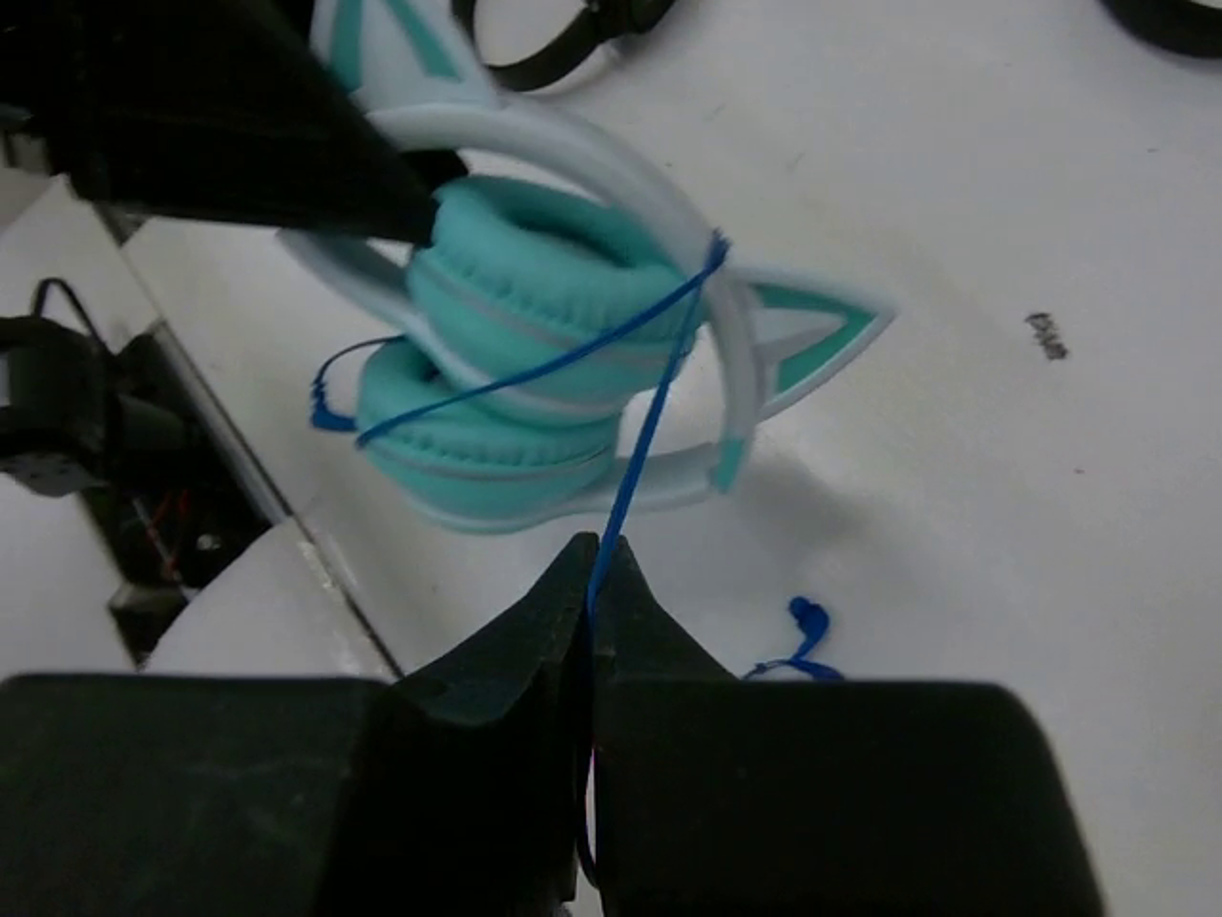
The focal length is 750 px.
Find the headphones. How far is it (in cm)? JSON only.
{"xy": [537, 276], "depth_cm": 19.0}
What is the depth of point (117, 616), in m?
0.505
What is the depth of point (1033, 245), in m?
0.395
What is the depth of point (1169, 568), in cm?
34.4
